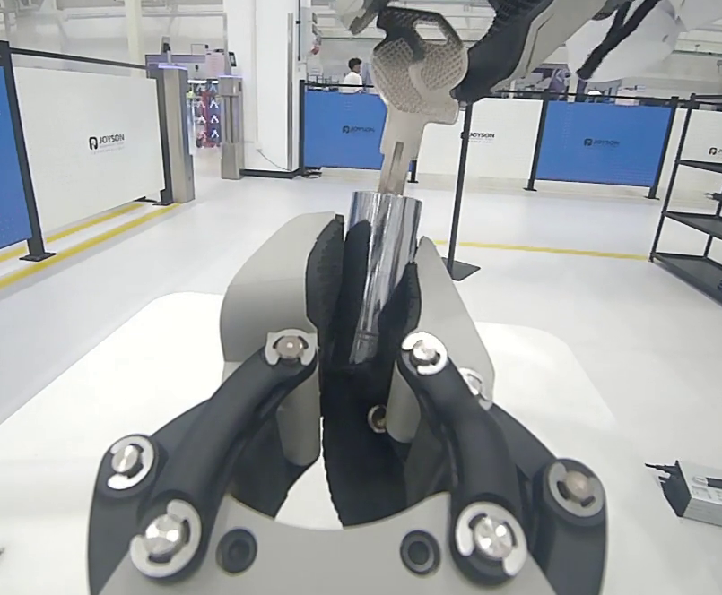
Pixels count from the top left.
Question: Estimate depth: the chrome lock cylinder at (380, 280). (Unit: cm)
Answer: around 11.0cm

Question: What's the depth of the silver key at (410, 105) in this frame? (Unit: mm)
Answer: around 109mm

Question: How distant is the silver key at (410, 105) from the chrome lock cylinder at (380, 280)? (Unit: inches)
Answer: around 1.8in

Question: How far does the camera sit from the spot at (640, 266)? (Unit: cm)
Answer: around 278.7cm

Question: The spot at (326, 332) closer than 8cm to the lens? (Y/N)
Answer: N

